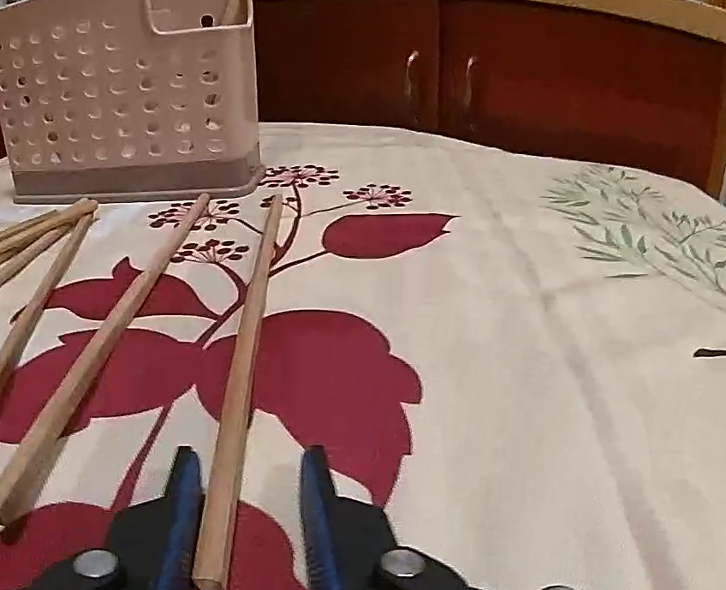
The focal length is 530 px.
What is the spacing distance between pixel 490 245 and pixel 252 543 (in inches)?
7.79

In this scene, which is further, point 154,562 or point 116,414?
point 116,414

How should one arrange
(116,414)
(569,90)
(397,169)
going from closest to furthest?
(116,414), (397,169), (569,90)

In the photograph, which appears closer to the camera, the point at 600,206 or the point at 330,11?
the point at 600,206

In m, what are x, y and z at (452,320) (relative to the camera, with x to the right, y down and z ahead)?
(0.034, 0.009, 0.200)

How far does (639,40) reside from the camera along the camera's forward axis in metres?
0.515

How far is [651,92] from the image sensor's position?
537mm

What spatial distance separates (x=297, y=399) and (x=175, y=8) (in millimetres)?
292

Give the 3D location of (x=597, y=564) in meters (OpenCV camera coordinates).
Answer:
(0.061, 0.063, 0.108)

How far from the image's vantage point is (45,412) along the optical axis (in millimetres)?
131

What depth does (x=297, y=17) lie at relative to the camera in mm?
730

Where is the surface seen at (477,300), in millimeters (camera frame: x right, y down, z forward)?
(48, 2, 216)

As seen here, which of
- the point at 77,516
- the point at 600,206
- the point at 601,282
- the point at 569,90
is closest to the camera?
the point at 77,516

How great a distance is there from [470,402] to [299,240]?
13.4 centimetres

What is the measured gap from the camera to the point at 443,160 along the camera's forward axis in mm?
409

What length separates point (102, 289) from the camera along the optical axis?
0.691 feet

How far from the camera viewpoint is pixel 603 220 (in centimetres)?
31.2

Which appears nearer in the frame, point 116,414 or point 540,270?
point 116,414

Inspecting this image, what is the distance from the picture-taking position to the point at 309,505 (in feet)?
0.345

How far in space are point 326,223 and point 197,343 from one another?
0.404ft

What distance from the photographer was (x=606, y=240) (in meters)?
0.285

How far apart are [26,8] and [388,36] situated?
52.0 cm

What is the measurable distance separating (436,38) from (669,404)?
1.997ft
